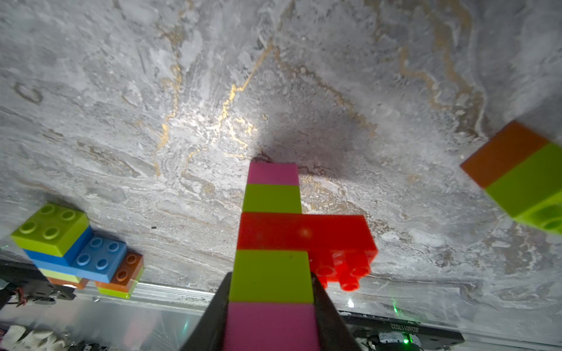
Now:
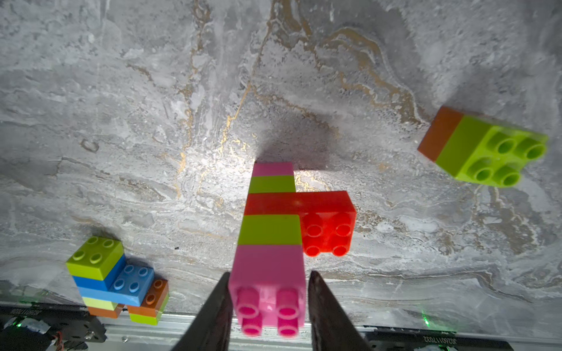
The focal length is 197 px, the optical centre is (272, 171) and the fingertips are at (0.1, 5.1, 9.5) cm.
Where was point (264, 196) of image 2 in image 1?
[262, 218]
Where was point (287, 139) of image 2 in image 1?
[306, 129]
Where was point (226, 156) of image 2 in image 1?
[224, 137]
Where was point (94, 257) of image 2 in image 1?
[49, 232]
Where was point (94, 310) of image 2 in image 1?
[54, 280]
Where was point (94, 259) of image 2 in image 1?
[49, 234]
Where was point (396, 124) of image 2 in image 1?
[448, 133]
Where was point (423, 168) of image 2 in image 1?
[457, 187]
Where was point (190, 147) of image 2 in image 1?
[175, 118]
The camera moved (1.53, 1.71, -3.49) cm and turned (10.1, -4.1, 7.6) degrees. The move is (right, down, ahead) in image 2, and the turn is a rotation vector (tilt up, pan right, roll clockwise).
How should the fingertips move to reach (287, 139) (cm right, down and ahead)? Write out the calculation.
In image 1: (306, 129)
Lens distortion: small
With the camera's turn undone = (306, 129) rotated by (-10.1, 4.1, -7.6) degrees = (316, 159)
Parallax in x = 316 - 287 = 29 px
Pixels from centre = 316 - 272 = 44 px
Depth = (focal length × move right - pixels from centre × move ahead) / parallax = (197 × 1.53 - 44 × (-3.49)) / 29 = (301.41 - (-153.56)) / 29 = 454.97 / 29 = 15.7 cm
Right of the camera ≈ 1.2 cm
Down from the camera ≈ -2.4 cm
Offset = (right, down, depth) - fingertips = (1.2, -2.4, 15.7) - (0.1, 5.1, 9.5) = (1.1, -7.5, 6.2) cm
Between the fingers? no
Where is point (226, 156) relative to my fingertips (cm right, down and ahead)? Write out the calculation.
In image 1: (224, 137)
Lens distortion: small
With the camera's turn undone = (224, 137) rotated by (-10.1, 4.1, -7.6) degrees = (237, 178)
Parallax in y = 178 - 156 = 22 px
Pixels from centre = 178 - 171 = 7 px
Depth = (focal length × move down - pixels from centre × move ahead) / parallax = (197 × 1.71 - 7 × (-3.49)) / 22 = (336.87 - (-24.43)) / 22 = 361.3 / 22 = 16.4 cm
Right of the camera = (x - centre x) × depth / focal length = (226 - 272) × 16.4 / 197 = -3.8 cm
Down from the camera = (y - centre y) × depth / focal length = (156 - 171) × 16.4 / 197 = -1.2 cm
Offset = (right, down, depth) - fingertips = (-3.8, -1.2, 16.4) - (0.1, 5.1, 9.5) = (-3.9, -6.3, 6.9) cm
Between the fingers? no
